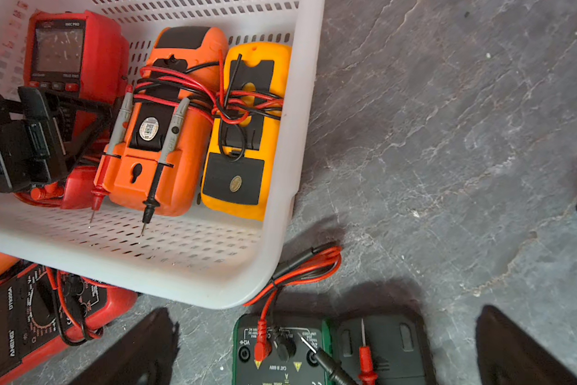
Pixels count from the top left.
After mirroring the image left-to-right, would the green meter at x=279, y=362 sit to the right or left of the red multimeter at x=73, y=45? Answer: left
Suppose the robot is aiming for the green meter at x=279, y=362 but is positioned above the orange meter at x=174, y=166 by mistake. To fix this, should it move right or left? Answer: right
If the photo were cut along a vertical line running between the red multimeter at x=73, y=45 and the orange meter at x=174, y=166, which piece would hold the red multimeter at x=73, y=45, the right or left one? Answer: left
